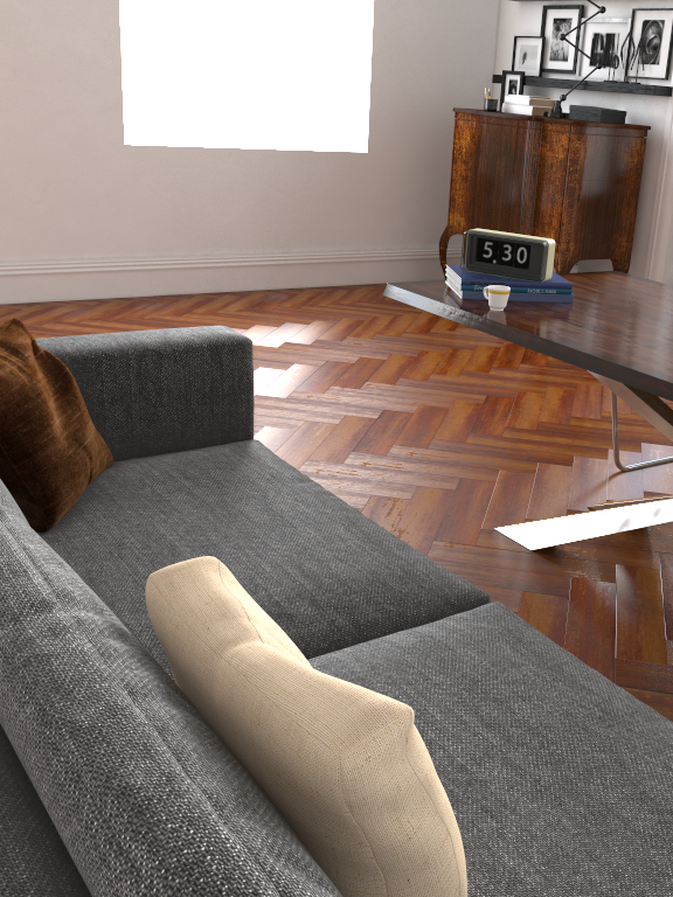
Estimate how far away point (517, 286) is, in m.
3.209
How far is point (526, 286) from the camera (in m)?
3.204
